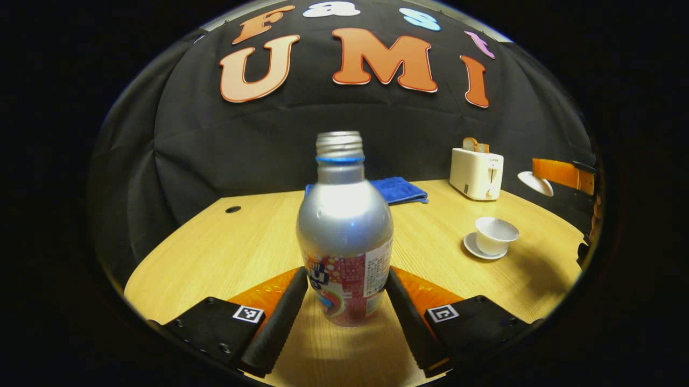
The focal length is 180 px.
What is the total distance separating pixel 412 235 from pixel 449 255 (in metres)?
0.10

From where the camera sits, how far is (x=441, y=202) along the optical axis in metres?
0.52

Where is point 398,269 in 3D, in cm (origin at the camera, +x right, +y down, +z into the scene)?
(4.9, 7.5, 13.9)

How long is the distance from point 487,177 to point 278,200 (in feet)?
2.52

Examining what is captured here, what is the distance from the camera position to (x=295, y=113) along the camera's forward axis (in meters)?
0.51

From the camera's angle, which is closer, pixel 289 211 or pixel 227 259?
pixel 227 259

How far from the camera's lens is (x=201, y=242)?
30.5 cm

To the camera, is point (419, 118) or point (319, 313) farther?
point (419, 118)

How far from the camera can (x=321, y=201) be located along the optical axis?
3.81 inches

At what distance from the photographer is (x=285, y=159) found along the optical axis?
1.925 ft

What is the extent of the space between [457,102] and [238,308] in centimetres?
96.7

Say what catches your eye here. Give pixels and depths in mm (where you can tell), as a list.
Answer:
- open teacup (495, 235)
- silver water bottle (345, 236)
- wooden table (225, 252): 283 mm

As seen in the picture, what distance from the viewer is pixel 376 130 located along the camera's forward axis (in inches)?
22.60

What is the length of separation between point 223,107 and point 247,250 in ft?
1.93

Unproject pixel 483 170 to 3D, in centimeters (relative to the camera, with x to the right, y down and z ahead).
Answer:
(51.0, -10.9, 47.4)

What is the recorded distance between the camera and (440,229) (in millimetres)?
359

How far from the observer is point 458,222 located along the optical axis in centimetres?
38.3

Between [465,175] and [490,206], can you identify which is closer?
[490,206]
